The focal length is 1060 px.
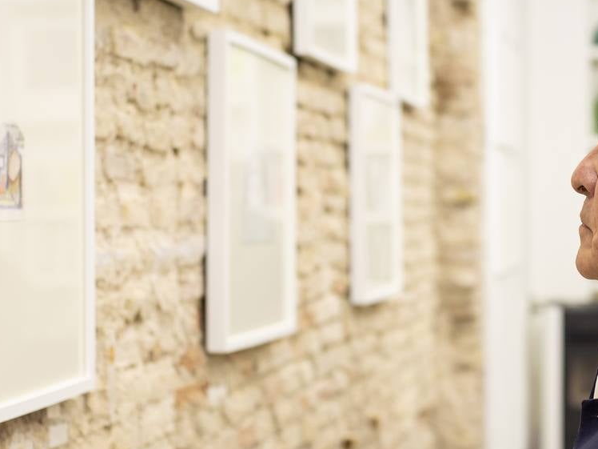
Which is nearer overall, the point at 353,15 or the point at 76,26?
the point at 76,26

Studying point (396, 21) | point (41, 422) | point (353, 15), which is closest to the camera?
point (41, 422)

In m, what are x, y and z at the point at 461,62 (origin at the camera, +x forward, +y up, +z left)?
(5.58, 0.86, -0.86)

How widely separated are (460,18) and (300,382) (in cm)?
300

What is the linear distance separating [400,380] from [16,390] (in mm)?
2752

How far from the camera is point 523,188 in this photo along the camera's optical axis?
744 centimetres

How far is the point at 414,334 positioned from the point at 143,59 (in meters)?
2.61

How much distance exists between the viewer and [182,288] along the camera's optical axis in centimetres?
244

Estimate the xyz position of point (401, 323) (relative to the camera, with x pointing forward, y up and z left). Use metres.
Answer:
(4.40, -0.41, -0.42)

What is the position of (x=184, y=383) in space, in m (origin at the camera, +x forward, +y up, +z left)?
(2.45, -0.36, 0.26)

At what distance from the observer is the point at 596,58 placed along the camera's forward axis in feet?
24.2

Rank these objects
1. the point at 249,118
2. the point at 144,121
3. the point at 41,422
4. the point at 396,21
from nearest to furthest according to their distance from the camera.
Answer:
the point at 41,422
the point at 144,121
the point at 249,118
the point at 396,21

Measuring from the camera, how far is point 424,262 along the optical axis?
16.3ft

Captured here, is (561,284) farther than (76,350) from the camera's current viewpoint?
Yes

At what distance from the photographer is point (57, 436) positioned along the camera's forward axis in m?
1.93

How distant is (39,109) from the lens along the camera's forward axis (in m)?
1.80

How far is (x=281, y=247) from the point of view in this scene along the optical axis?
2.98m

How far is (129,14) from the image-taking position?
219 centimetres

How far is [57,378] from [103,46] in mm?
646

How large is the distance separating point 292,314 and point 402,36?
1.68 metres

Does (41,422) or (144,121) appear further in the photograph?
(144,121)

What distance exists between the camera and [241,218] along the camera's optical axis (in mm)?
2673

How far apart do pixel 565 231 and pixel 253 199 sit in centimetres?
504
